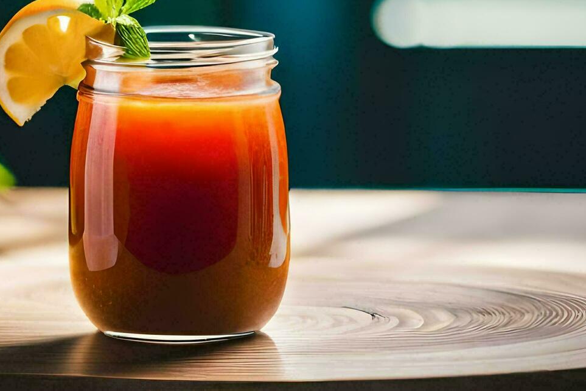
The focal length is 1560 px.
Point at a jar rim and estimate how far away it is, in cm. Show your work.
Location: (188, 47)
Endpoints: (86, 53), (274, 43)
Size in the image = sqrt((274 - 86)^2 + (53 - 43)^2) = 188 px
Physical size ≈ 6.8 cm
Distance from the camera = focal length * physical size / size in the image = 1560 * 6.8 / 188 = 56.4 cm
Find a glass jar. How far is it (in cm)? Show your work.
Location: (180, 188)
Endpoints: (171, 341), (188, 27)
Size in the image = sqrt((188 - 171)^2 + (341 - 27)^2) = 314 px
Physical size ≈ 11.3 cm
Distance from the camera = focal length * physical size / size in the image = 1560 * 11.3 / 314 = 56.1 cm
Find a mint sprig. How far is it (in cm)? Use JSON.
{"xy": [123, 7], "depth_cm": 57.7}
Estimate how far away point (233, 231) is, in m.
0.557
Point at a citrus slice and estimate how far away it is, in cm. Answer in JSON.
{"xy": [42, 52], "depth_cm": 59.0}
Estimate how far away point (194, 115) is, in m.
0.558
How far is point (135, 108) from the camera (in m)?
0.562
